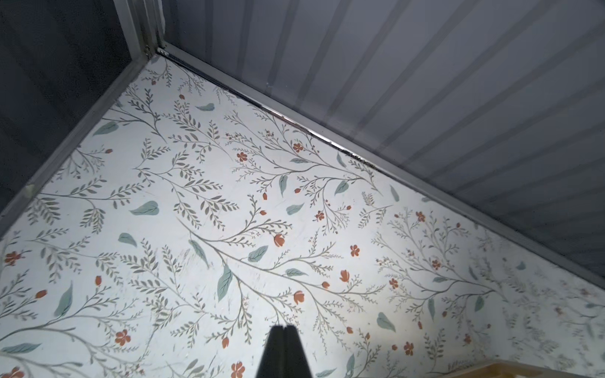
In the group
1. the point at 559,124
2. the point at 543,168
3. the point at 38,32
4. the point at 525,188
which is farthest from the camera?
the point at 525,188

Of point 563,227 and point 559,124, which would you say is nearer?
point 559,124

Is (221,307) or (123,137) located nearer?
(221,307)

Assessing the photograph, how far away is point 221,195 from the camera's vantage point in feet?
1.092

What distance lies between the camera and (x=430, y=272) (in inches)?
16.07

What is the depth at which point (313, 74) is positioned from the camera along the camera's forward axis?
38.7 cm

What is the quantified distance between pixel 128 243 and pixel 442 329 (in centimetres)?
44.2

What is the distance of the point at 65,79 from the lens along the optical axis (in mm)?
299

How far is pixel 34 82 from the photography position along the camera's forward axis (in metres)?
0.267

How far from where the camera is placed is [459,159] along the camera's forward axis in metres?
0.438

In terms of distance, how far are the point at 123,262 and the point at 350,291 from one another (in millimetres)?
288

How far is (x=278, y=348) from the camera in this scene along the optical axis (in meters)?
0.078

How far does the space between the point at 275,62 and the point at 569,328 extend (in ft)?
2.153

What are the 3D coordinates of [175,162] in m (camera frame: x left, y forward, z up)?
(0.173, 0.326, 0.034)

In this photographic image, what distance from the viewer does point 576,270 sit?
0.530 meters

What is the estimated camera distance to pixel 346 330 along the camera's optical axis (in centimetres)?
33.0

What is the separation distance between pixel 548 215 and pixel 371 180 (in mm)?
326

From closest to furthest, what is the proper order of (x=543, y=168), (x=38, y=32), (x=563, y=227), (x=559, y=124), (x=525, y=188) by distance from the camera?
1. (x=38, y=32)
2. (x=559, y=124)
3. (x=543, y=168)
4. (x=525, y=188)
5. (x=563, y=227)

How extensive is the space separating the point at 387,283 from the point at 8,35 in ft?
1.713

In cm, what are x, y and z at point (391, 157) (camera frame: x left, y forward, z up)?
(-16.4, 48.4, 5.4)

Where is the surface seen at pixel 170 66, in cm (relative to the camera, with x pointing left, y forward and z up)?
(20.4, 37.2, 17.6)

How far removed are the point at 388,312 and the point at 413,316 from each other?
0.042 metres

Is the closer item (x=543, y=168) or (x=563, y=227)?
(x=543, y=168)
